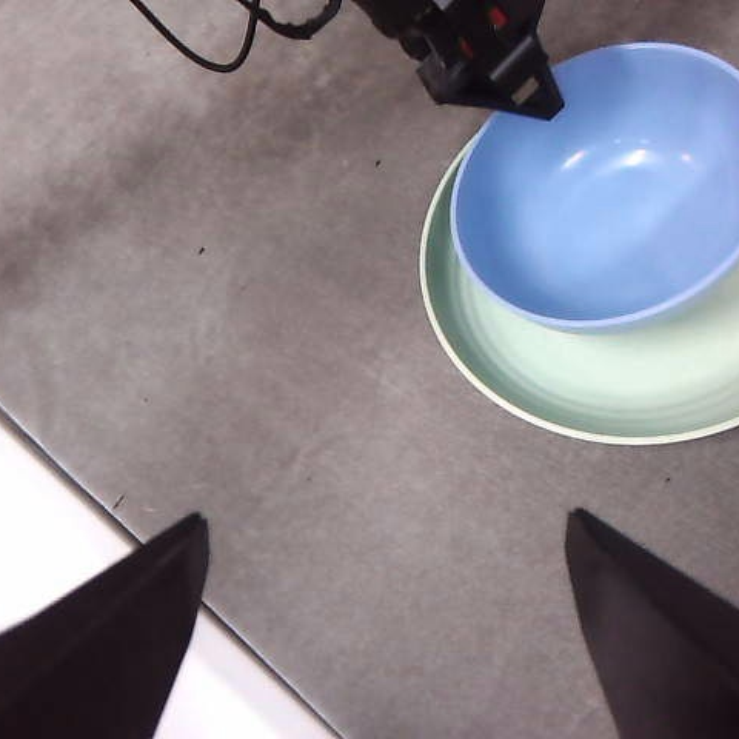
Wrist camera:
fingertips → the blue bowl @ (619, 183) ... 298 mm
gripper lateral delta to the green plate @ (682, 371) ... 137 mm right
remaining end effector advance to the green plate ... 196 mm
